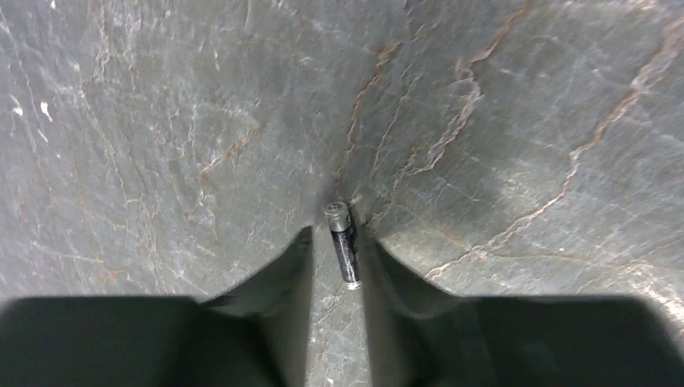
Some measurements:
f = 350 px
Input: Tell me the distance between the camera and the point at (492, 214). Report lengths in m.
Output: Roughly 0.126m.
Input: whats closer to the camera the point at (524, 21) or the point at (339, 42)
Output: The point at (524, 21).
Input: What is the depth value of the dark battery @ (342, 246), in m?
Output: Roughly 0.152m.
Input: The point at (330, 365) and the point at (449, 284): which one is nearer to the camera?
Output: The point at (449, 284).
